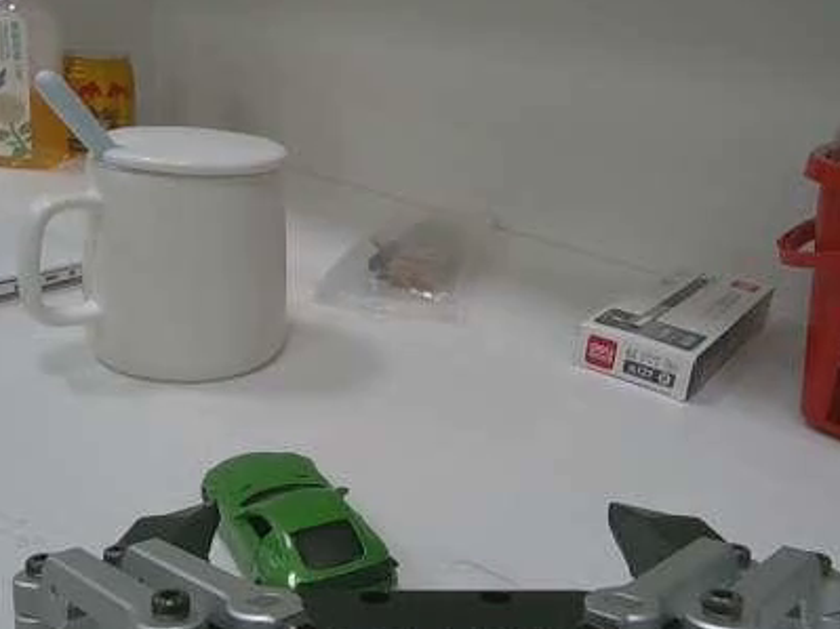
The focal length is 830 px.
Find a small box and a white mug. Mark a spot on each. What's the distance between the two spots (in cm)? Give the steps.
Small box: at (676, 333), depth ≈ 39.9 cm
White mug: at (186, 249), depth ≈ 33.6 cm
Gap across the image ≈ 22.6 cm
Depth gap = 39.9 − 33.6 = 6.3 cm
Total distance = √(gap across the image² + depth gap²) = √(22.6² + 6.3²) = 23.5 cm
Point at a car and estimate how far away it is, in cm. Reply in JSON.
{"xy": [300, 520], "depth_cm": 23.4}
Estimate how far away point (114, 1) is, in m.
0.839
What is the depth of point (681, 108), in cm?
52.5
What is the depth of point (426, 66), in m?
0.652
